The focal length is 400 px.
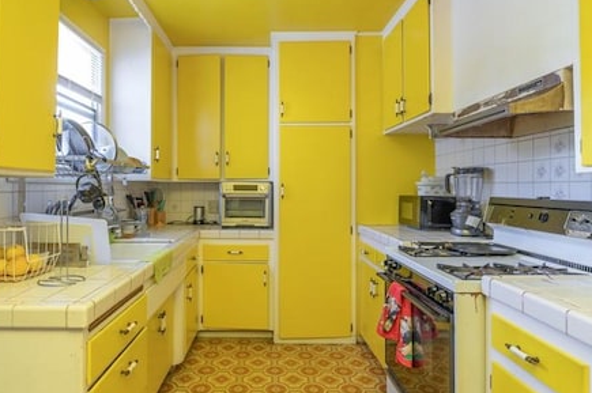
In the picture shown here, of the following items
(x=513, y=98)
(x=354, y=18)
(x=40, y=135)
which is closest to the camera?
(x=40, y=135)

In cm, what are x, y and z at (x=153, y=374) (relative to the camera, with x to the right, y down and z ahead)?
(-75, 93, 195)

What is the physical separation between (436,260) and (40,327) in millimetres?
1495

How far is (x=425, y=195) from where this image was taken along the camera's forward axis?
2881mm

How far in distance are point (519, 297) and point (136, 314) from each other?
1.29 m

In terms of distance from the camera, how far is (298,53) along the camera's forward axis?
10.6 feet

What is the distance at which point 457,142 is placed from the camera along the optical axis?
9.66 ft

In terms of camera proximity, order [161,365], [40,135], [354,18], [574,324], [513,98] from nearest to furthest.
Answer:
[574,324]
[40,135]
[513,98]
[161,365]
[354,18]

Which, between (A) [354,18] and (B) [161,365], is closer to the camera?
(B) [161,365]

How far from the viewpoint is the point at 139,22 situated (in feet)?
9.63

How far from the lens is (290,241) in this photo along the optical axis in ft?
10.3

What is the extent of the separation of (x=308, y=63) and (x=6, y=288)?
2640 mm

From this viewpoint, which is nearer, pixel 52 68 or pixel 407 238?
pixel 52 68

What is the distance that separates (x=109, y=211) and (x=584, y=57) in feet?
7.71

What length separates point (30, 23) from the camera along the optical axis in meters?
1.30

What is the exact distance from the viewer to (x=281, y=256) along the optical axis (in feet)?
10.2

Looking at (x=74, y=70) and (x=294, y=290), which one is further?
(x=294, y=290)

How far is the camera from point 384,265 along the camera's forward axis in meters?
2.13

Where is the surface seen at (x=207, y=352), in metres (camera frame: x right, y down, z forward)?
(-0.67, 1.18, 2.85)

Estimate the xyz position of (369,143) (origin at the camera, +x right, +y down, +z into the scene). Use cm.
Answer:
(57, -41, 326)

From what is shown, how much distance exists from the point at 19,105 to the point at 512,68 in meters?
1.92

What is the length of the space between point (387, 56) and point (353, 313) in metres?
2.00

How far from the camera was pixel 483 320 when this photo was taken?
53.7 inches
